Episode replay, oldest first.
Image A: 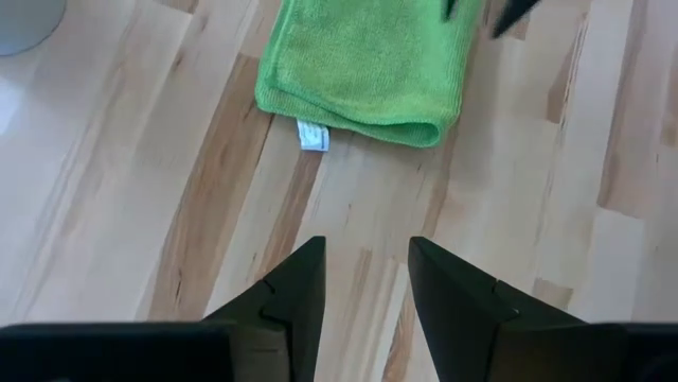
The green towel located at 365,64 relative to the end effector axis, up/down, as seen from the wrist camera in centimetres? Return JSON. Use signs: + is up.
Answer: {"up_cm": 5.9}
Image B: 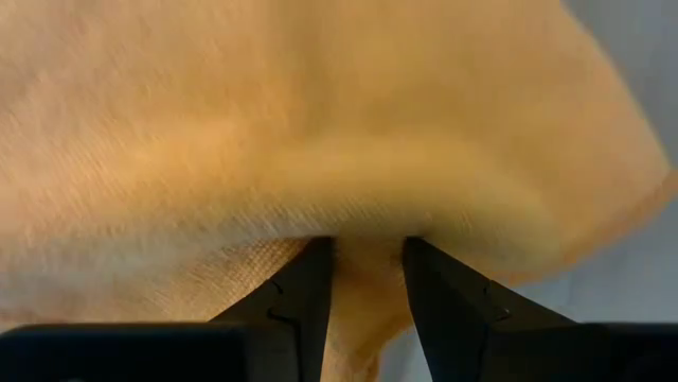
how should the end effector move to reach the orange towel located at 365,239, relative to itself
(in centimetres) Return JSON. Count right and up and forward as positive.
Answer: {"right_cm": -0.3, "up_cm": 0.8, "forward_cm": -0.5}
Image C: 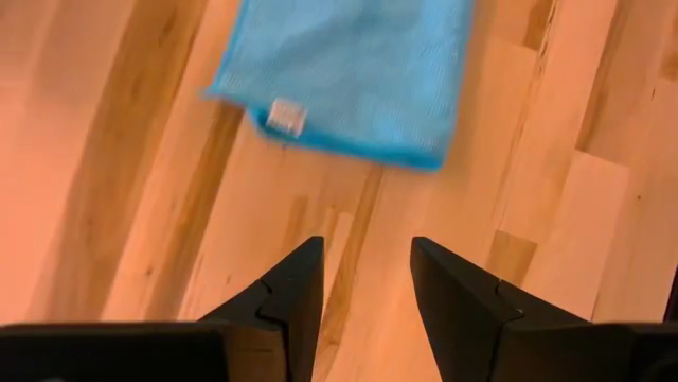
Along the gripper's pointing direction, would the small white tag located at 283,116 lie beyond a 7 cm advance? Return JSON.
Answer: {"result": true}
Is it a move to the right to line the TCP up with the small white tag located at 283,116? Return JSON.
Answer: {"result": false}
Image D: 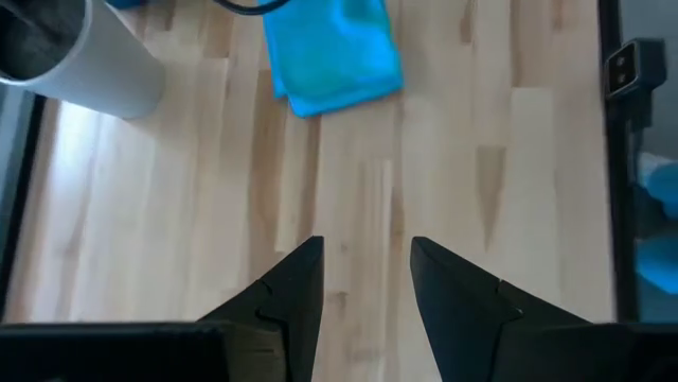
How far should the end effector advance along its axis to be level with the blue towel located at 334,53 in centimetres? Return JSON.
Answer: {"result_cm": 34.1}
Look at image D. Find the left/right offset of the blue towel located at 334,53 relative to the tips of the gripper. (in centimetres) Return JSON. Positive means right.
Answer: {"right_cm": -2.0}
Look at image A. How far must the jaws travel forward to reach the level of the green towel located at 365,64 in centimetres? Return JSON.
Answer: {"result_cm": 19.7}
